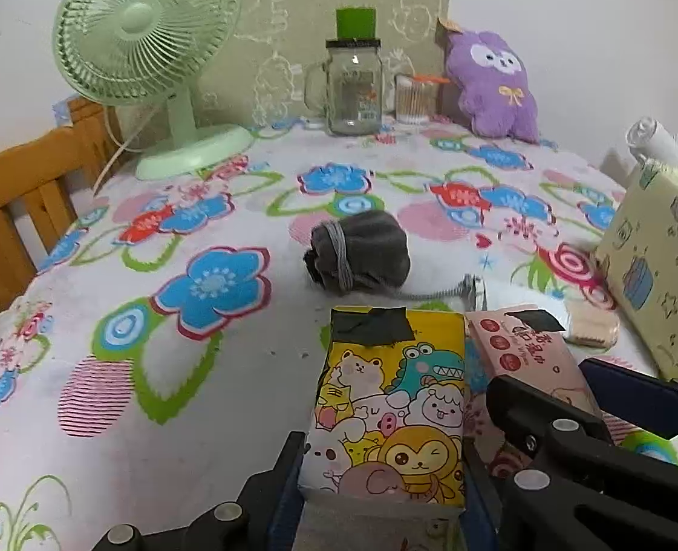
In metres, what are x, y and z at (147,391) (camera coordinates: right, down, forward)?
(-0.105, 0.057, 0.176)

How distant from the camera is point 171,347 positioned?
7.87 inches

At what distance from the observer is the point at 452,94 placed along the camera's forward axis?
1.861 ft

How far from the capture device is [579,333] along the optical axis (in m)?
0.174

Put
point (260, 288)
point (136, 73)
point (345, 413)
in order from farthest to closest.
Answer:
point (136, 73) → point (260, 288) → point (345, 413)

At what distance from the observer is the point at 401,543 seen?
11.1 centimetres

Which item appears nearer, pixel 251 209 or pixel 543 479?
pixel 543 479

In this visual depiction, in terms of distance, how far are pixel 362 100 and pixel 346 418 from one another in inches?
17.96

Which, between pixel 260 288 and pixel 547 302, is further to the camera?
pixel 260 288

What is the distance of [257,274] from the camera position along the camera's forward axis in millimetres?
248

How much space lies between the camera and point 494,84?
484 millimetres

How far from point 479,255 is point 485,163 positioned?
0.214m

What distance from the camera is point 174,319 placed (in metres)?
0.219

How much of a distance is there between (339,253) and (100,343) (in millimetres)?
166

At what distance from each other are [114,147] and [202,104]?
0.539ft

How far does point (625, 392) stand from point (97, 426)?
24.8 centimetres

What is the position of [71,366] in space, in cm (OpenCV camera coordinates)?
(-17.6, 4.8, 19.2)

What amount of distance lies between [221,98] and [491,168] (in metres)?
0.440

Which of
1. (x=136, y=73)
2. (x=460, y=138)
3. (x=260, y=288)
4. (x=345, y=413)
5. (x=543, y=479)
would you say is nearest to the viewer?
(x=543, y=479)

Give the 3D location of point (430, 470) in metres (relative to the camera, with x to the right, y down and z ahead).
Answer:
(0.025, 0.053, 0.090)

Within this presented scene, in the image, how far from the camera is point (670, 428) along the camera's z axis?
81mm

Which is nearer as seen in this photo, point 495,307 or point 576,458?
point 576,458

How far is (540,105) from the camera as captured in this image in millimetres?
633
